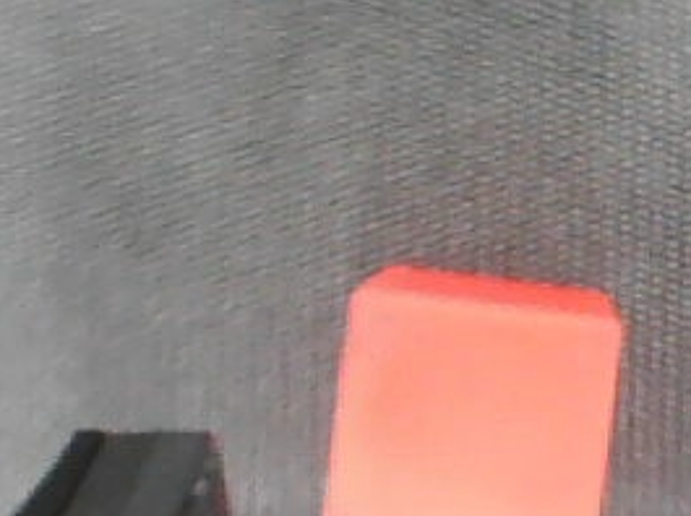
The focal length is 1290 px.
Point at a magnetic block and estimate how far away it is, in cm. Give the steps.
Location: (470, 444)
Edge pixels: (337, 413), (609, 446)
Span in pixels = √((609 - 337)² + (446 - 413)²) = 274 px
Physical span ≈ 3.3 cm
Depth = focal length · physical span / span in pixels = 1290 · 3.3 / 274 = 15.5 cm
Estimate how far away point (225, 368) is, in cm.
19.1
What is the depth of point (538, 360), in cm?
15.7
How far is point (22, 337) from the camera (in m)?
0.190
